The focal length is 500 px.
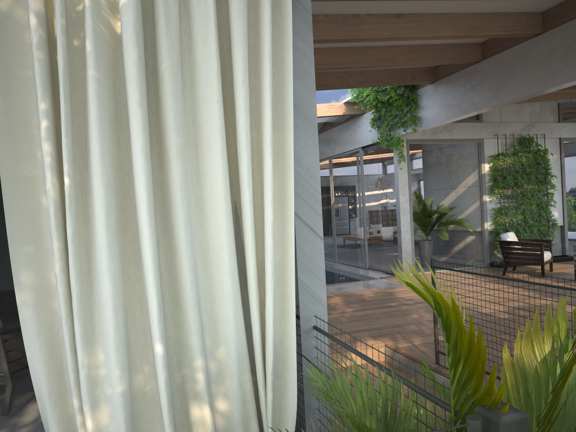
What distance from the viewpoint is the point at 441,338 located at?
5.10 m

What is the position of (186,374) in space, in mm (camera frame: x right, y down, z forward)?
(-409, 637, 2007)

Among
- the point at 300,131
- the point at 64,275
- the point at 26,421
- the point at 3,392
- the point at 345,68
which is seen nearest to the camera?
the point at 64,275

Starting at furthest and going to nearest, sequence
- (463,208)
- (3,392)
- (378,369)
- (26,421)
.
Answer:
(463,208) > (3,392) > (26,421) > (378,369)

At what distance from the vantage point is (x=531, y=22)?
20.1 ft

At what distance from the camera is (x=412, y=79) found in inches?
324

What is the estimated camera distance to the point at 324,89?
7833 millimetres

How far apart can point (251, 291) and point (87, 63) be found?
1.10m

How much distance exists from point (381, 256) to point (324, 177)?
11.3ft

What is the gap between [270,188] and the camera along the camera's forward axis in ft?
6.88

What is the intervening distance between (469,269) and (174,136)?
365 inches

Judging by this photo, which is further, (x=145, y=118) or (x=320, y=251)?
(x=320, y=251)

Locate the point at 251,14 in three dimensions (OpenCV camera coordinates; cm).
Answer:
(-16, -87, 216)

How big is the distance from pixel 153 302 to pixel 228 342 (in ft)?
1.30

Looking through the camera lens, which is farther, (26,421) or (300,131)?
(26,421)

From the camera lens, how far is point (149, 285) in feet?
6.10

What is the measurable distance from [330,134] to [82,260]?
37.1 ft

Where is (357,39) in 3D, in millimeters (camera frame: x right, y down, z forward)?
(761, -1933, 5467)

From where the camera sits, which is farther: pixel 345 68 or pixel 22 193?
pixel 345 68

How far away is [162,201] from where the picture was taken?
2.04 metres

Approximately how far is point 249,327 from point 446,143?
8.73 metres

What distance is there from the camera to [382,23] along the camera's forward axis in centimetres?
551

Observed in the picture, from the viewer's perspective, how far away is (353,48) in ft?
21.8
